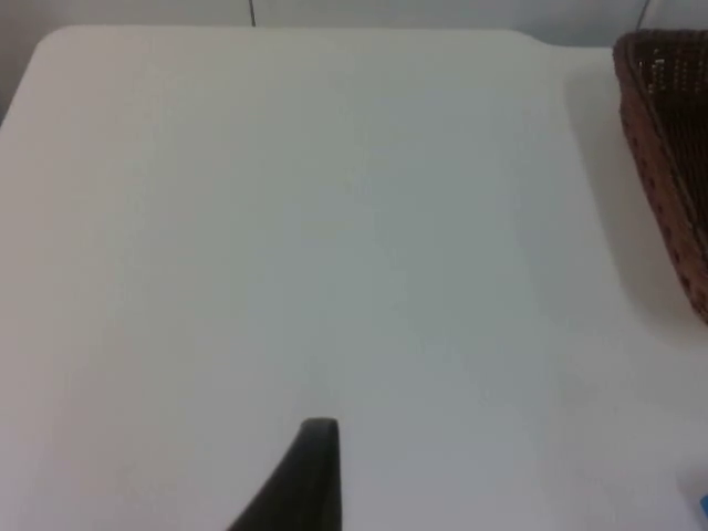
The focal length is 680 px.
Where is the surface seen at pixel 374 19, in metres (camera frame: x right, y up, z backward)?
(0.016, 0.263, -0.695)

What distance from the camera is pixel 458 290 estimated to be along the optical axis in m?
0.514

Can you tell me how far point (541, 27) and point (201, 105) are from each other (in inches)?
13.92

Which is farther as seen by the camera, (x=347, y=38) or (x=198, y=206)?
(x=347, y=38)

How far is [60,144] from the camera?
598 mm

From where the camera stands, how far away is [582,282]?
521 millimetres

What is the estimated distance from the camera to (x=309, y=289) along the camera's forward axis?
0.512 metres

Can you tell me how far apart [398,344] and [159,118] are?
12.35 inches

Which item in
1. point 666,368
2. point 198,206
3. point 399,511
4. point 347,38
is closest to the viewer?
point 399,511

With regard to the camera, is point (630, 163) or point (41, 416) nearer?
point (41, 416)

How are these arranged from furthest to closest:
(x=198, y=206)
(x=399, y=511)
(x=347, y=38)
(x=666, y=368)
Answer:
(x=347, y=38) > (x=198, y=206) > (x=666, y=368) > (x=399, y=511)

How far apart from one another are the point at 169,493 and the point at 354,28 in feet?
1.620

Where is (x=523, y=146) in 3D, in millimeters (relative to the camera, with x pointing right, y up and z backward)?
(147, 117, -605)

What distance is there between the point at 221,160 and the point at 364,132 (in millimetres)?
130

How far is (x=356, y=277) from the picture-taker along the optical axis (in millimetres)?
519

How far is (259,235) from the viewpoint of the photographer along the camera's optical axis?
1.778 ft

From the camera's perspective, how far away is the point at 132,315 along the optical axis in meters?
0.495

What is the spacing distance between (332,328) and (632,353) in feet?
0.704

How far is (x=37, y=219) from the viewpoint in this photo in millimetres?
547

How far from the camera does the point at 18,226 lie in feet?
1.782

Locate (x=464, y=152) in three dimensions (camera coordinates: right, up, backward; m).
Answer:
(0.093, 0.111, -0.600)

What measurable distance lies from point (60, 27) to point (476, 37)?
0.427 m

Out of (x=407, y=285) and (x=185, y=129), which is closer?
(x=407, y=285)
